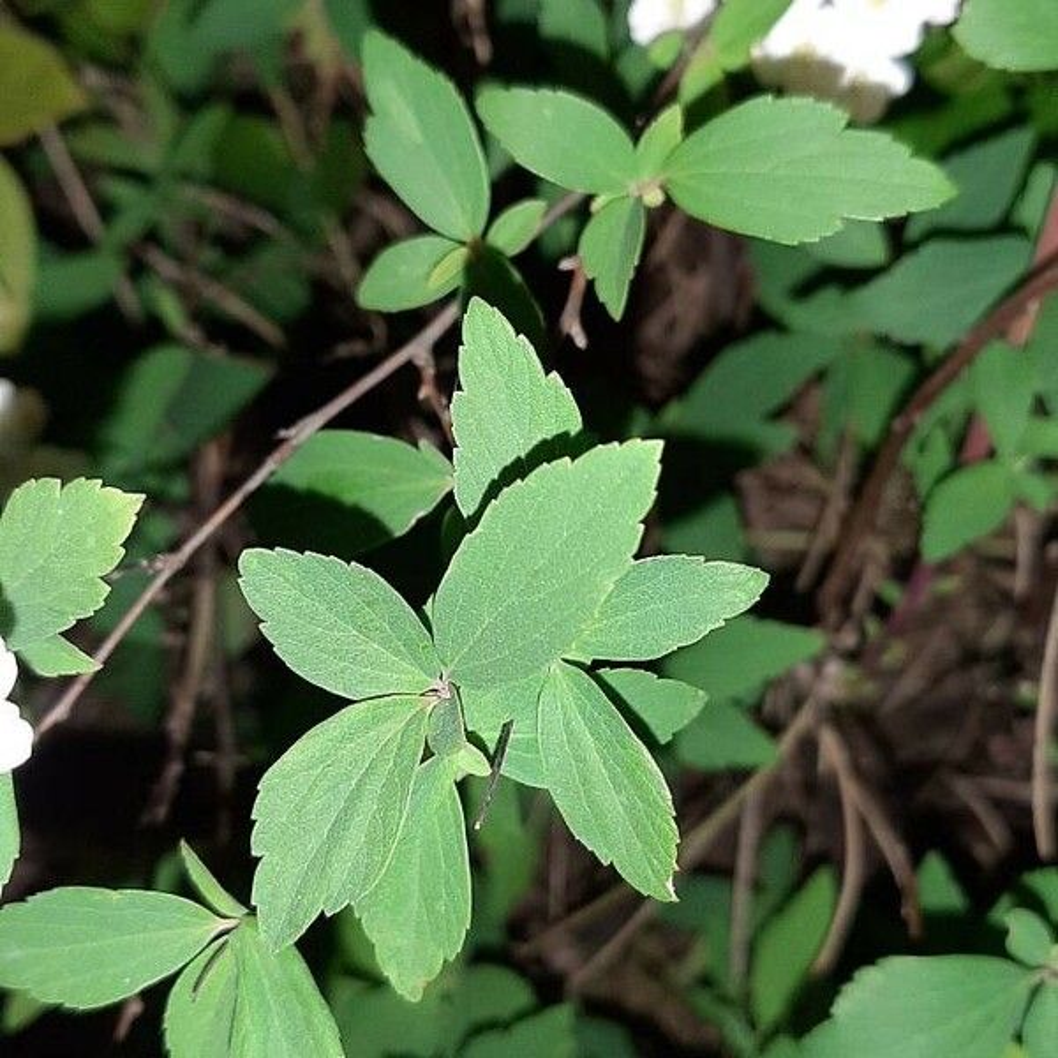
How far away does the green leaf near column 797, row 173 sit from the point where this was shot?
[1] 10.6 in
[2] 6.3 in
1
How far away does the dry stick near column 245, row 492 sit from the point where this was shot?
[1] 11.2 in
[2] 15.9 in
1
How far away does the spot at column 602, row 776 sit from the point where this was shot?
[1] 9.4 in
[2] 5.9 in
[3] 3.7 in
1
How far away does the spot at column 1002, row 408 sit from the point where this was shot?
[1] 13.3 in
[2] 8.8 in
1
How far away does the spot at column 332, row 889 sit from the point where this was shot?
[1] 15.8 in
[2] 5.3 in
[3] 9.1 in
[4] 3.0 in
3
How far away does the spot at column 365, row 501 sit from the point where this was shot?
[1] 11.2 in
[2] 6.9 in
1
